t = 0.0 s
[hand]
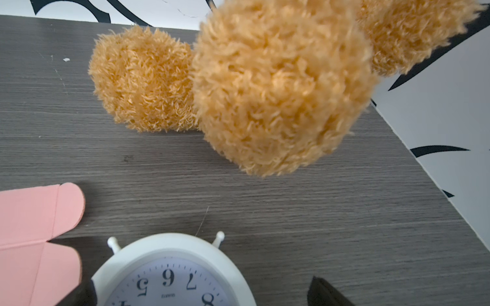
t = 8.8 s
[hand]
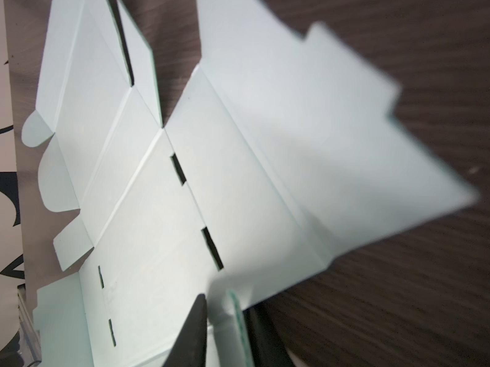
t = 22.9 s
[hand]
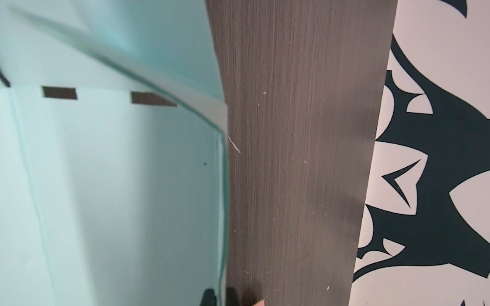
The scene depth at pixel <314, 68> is 29.6 cm.
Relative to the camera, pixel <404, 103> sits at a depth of 47.0 cm.
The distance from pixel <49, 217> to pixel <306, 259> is 33.2 cm.
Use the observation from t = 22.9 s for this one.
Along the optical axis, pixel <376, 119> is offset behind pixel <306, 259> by 7.6 cm.
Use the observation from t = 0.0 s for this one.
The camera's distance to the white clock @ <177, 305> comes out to 9.5 cm.
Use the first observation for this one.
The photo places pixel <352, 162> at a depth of 24.9 cm.
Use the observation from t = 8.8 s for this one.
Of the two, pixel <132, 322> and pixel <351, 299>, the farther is pixel <132, 322>.
